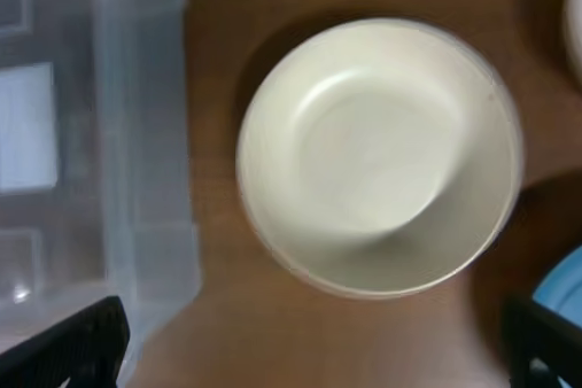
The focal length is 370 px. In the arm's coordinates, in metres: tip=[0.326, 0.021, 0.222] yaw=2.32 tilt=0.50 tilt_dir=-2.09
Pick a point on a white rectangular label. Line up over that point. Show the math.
White rectangular label: pixel (22, 84)
Where the gripper would land: (348, 232)
Gap right in the image ≈ -0.335 m
Gap up in the image ≈ 0.144 m
Image right, in the arm's axes = (cos(yaw), sin(yaw)) = (cos(2.32), sin(2.32)) = (-0.681, 0.732)
Image up, in the arm's axes = (-sin(yaw), cos(yaw)) = (-0.732, -0.681)
Move = gap right × image right + gap up × image up = -0.335 × (-0.681, 0.732) + 0.144 × (-0.732, -0.681) = (0.123, -0.343) m
Goal = tip + move = (0.326, 0.021) + (0.123, -0.343) = (0.449, -0.322) m
Length of the move = √(0.123² + (-0.343)²) = 0.364 m
Lined up to begin with (within 0.02 m)? 0.364 ≥ 0.02, so no
